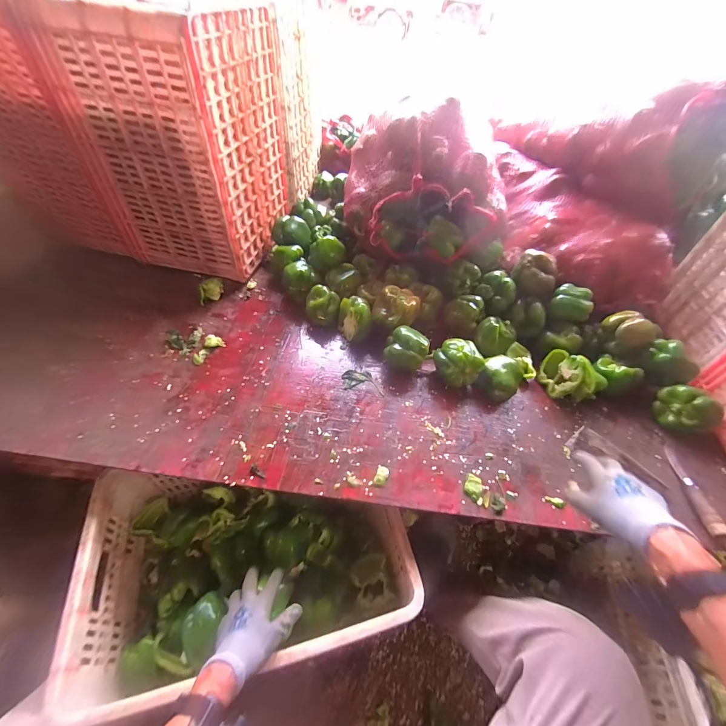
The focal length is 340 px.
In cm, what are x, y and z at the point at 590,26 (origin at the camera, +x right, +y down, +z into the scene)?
(93.6, -138.5, 140.1)

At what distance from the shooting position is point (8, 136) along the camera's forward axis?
2.737 ft

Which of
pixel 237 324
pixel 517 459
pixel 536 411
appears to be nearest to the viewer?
pixel 517 459

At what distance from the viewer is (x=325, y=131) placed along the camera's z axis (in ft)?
4.379

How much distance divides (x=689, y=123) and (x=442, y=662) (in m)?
1.253

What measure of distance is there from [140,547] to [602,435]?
0.968m

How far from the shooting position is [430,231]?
0.749 metres

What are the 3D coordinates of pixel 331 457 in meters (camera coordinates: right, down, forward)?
(-0.054, 0.163, 0.591)

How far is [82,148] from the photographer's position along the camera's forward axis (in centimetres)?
73.4

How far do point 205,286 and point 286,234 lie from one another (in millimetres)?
264

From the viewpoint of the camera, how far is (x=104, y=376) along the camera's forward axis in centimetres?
67.5

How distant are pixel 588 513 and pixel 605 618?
39.8cm

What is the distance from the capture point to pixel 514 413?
0.683 m

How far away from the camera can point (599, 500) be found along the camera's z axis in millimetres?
433

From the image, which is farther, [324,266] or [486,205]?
[324,266]

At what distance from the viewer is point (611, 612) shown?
0.637 meters

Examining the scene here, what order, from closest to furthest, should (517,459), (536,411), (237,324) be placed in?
(517,459)
(536,411)
(237,324)

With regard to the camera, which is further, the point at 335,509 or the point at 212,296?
the point at 212,296

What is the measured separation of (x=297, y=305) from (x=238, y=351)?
18.0 cm

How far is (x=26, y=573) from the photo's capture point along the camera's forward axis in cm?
83.4

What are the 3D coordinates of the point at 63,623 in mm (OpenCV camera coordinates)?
(-427, 371, 485)

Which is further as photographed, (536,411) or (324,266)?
(324,266)

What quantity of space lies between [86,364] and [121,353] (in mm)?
62
